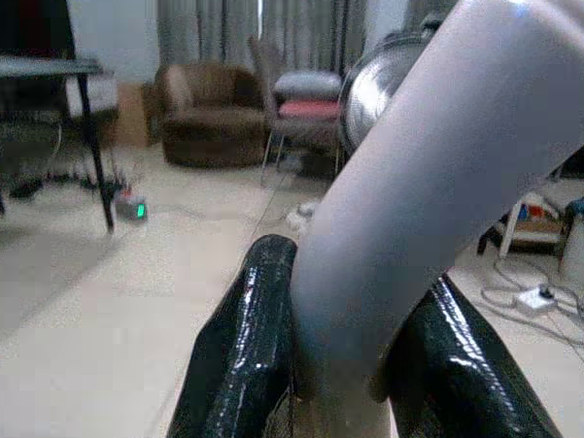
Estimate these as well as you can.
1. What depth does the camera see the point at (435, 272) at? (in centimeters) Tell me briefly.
The depth of the point at (435, 272) is 6.1 centimeters.
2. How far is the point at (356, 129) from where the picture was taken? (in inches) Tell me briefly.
The point at (356, 129) appears at a camera distance of 45.4 inches.
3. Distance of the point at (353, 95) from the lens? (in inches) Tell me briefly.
From where the picture was taken, the point at (353, 95) is about 45.5 inches away.
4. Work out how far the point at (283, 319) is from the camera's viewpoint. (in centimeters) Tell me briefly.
Relative to the camera, the point at (283, 319) sits at a depth of 6.2 centimeters.
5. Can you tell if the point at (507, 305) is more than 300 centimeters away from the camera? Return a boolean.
False
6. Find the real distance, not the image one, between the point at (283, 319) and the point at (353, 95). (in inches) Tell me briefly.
The point at (353, 95) lies at a distance from the point at (283, 319) of about 46.2 inches.
